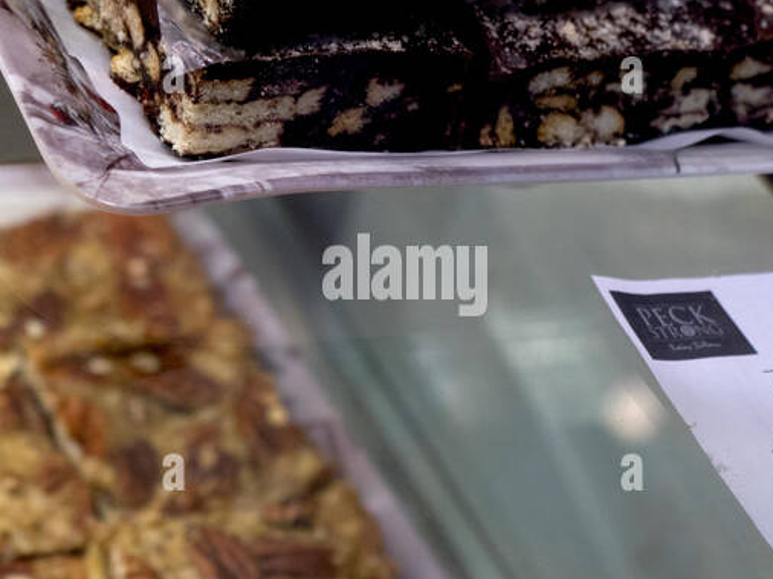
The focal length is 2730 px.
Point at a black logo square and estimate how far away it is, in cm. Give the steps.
Pixel: (680, 324)
Edges: (613, 301), (756, 350)
Span in pixels = sqrt((756 - 613)^2 + (350 - 301)^2) = 151 px
Real span: about 3.0 cm
Distance from the camera = focal length * real span / span in pixels = 2730 * 3.0 / 151 = 54.2 cm
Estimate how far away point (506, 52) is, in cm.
54.8
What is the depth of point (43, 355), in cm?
70.2
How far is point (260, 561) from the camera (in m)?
0.666
